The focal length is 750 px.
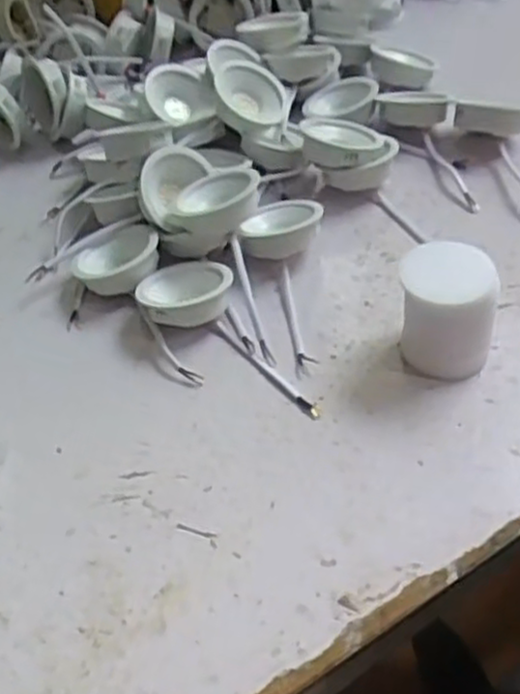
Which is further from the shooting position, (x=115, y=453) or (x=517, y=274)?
(x=517, y=274)

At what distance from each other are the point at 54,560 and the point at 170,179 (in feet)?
1.019

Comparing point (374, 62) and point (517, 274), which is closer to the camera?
point (517, 274)

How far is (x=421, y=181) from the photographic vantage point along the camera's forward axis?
65.8 centimetres

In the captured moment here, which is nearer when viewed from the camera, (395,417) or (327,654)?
(327,654)

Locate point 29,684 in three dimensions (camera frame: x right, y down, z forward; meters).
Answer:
(-0.121, 0.178, 0.385)

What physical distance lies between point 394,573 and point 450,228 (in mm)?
309

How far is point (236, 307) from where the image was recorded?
561mm

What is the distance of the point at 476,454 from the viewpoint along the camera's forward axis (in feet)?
1.537

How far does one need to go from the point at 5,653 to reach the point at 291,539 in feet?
0.556

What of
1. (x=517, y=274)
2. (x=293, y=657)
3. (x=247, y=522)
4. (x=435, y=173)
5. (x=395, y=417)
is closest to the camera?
(x=293, y=657)

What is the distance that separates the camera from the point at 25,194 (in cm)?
69.8

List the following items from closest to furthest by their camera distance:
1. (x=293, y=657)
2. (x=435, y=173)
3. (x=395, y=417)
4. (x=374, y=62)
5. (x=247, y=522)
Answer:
(x=293, y=657) < (x=247, y=522) < (x=395, y=417) < (x=435, y=173) < (x=374, y=62)

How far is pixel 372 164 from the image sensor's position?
0.630 metres

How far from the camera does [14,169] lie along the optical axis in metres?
0.729

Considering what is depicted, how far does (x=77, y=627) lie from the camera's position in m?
0.407

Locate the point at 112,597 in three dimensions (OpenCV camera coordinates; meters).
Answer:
(-0.083, 0.142, 0.418)

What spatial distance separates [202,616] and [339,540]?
89 mm

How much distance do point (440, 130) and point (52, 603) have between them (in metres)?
0.516

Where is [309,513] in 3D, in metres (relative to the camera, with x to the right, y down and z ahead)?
(0.029, 0.099, 0.445)

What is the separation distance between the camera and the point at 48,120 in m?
0.761

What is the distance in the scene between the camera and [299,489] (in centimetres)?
45.7

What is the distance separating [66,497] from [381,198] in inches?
14.32
